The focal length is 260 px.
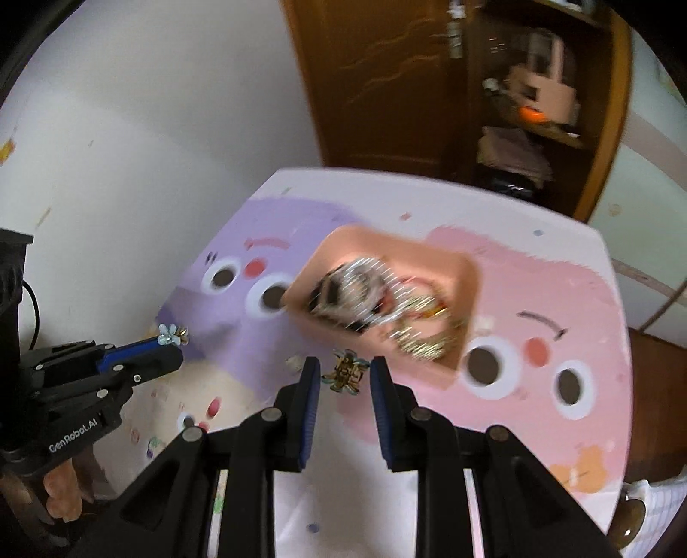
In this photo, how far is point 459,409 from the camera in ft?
0.686

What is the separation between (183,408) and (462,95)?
4.778ft

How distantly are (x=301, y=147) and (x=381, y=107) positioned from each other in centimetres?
49.2

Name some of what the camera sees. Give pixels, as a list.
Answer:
- gold clip (347, 374)

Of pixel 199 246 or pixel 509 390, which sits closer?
pixel 509 390

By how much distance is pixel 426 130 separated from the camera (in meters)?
1.131

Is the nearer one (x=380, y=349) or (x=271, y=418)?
(x=271, y=418)

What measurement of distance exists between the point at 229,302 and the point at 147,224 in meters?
0.618

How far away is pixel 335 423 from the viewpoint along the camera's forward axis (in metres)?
0.221

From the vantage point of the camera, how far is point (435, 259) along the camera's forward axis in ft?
0.904

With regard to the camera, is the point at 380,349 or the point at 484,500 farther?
the point at 380,349

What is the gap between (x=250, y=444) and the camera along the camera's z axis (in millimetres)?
62

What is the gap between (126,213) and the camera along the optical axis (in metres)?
0.558

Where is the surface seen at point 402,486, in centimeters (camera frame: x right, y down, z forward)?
(5.0, 16.3, 17.8)

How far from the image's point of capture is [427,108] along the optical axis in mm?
1018

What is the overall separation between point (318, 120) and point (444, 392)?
1568 mm

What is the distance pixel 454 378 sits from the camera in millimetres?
184

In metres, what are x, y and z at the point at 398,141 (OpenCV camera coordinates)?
(0.300, -0.854, 1.250)
